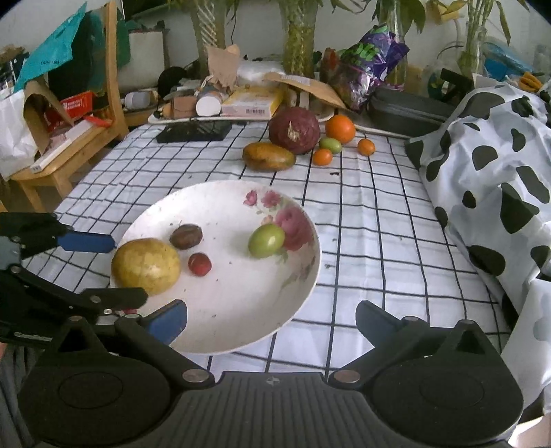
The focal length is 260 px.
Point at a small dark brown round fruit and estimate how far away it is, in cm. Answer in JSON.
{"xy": [186, 236], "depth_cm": 24.8}
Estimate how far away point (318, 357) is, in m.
0.19
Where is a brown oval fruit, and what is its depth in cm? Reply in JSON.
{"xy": [268, 157], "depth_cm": 33.7}
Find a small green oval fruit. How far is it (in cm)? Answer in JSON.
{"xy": [266, 240], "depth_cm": 23.7}
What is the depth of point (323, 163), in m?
0.36
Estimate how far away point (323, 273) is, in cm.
24.2
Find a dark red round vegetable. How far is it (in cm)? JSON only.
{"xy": [294, 130], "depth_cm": 34.3}
